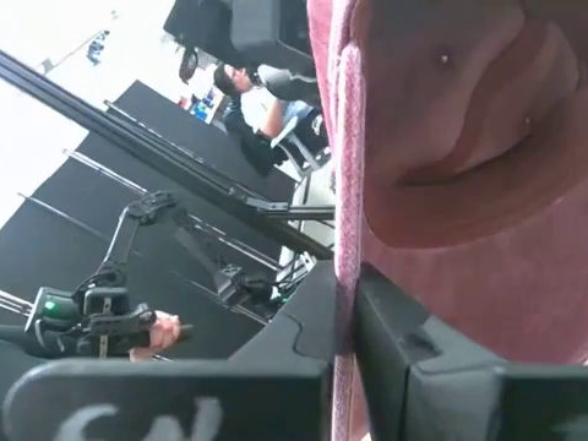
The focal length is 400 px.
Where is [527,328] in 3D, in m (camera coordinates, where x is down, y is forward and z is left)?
(0.044, 0.158, -0.095)

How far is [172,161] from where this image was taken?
670 mm

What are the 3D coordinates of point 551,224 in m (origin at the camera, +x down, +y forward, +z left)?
(0.002, 0.154, -0.102)

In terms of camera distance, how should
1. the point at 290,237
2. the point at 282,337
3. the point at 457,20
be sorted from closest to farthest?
the point at 282,337 < the point at 457,20 < the point at 290,237

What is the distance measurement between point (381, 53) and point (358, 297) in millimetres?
80

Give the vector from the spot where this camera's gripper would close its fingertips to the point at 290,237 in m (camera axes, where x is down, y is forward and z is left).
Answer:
(0.013, 0.651, 0.019)

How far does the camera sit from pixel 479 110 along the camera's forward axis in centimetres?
14.6

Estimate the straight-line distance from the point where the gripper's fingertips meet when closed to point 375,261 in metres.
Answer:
0.02

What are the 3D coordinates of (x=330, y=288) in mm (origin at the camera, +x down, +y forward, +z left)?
(15, 85, -8)

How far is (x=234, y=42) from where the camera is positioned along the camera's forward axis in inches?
11.09

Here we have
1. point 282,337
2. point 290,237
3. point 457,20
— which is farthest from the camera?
point 290,237

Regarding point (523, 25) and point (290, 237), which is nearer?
point (523, 25)

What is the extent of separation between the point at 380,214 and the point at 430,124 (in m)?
0.04

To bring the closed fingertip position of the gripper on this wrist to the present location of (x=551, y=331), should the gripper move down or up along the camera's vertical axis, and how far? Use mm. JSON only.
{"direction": "down", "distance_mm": 27}

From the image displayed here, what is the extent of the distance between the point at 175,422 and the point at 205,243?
94.1 cm

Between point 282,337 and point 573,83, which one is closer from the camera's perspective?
point 282,337

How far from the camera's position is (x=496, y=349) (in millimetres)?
157

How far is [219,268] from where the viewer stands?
928 millimetres

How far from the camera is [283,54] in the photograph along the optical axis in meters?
0.29

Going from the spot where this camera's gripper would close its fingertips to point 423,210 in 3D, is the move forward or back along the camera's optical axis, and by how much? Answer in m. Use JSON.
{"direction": "forward", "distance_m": 0.031}

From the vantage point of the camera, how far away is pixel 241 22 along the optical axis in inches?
10.74

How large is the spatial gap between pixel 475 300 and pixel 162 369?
0.14 meters

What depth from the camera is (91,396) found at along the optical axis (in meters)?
0.04

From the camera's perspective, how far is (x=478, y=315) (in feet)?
0.50

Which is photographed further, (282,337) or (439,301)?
(439,301)

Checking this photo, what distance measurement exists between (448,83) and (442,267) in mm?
65

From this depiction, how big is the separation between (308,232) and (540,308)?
24.89 inches
